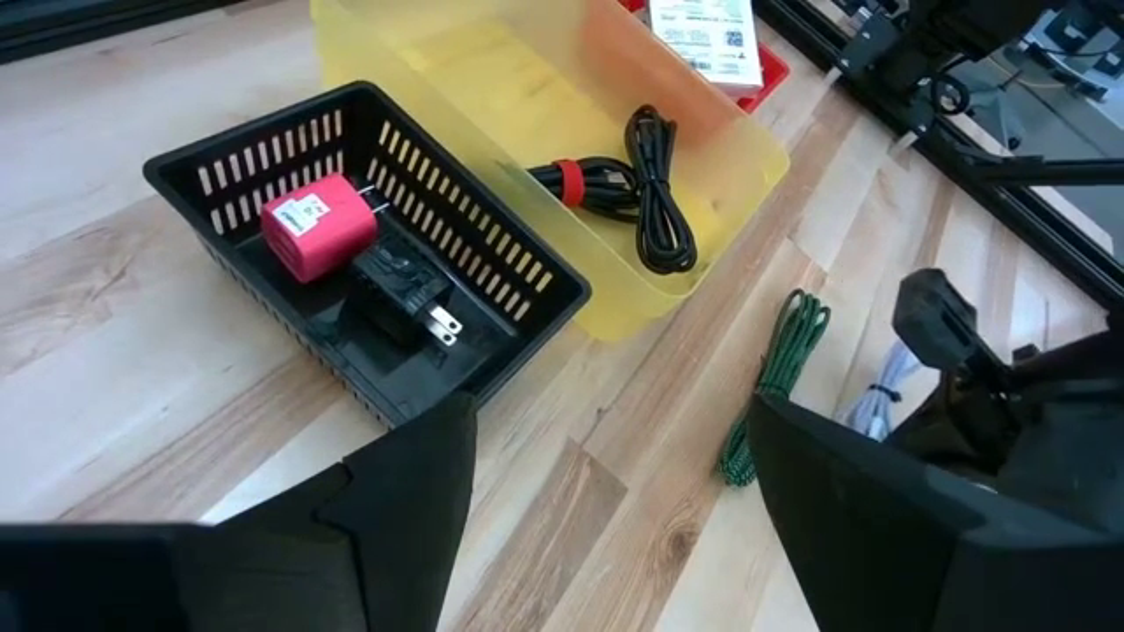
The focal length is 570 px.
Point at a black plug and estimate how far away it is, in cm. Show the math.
Position in the image: (399, 278)
Edge pixels: (363, 252), (454, 343)
Apparent span = √((454 - 363)² + (343 - 252)²) = 129 px
Actual span ≈ 5.8 cm
Distance from the camera = focal length · actual span / apparent span = 570 · 5.8 / 129 = 25.6 cm
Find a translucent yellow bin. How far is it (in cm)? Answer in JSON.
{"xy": [520, 78], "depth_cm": 41.1}
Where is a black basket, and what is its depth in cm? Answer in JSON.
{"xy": [345, 132], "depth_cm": 28.3}
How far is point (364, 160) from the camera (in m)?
0.30
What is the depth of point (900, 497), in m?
0.07
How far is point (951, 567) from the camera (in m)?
0.06
